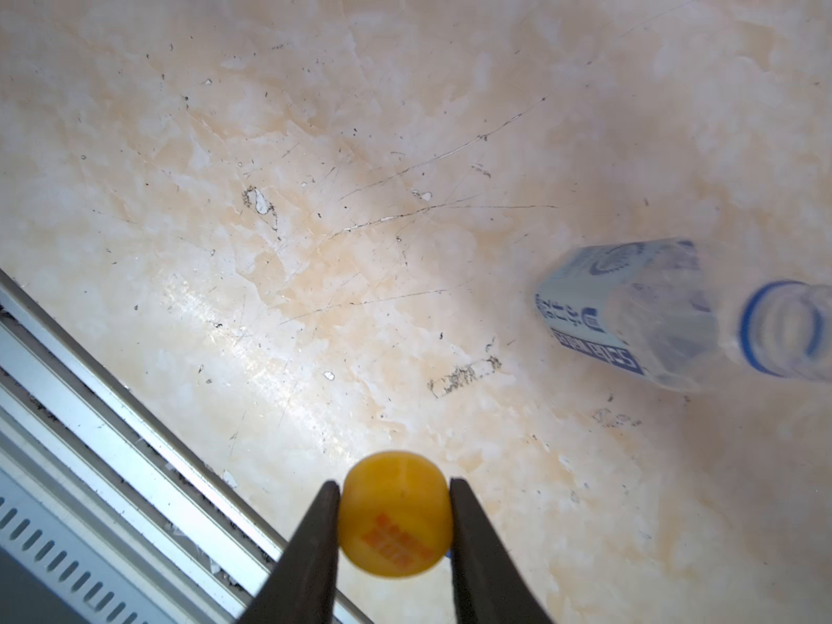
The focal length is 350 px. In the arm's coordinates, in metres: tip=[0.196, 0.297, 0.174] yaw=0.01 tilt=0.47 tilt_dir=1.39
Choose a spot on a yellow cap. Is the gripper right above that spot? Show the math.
Yellow cap: at (396, 527)
Where the gripper would land: (398, 506)
Offset right in the picture ~ -0.001 m
Offset up in the picture ~ 0.003 m
Picture right, in the arm's axes = (cos(yaw), sin(yaw)) = (cos(0.01), sin(0.01)) = (1.000, 0.010)
Picture up, in the arm's axes = (-sin(yaw), cos(yaw)) = (-0.010, 1.000)
Move = offset right * picture right + offset up * picture up = -0.001 * (1.000, 0.010) + 0.003 * (-0.010, 1.000) = (-0.001, 0.003) m
New position = tip + move = (0.196, 0.297) + (-0.001, 0.003) = (0.195, 0.300) m
Distance to move = sqrt((-0.001)**2 + 0.003**2) = 0.003 m
Lined up (within 0.02 m)? 0.003 < 0.02, so yes
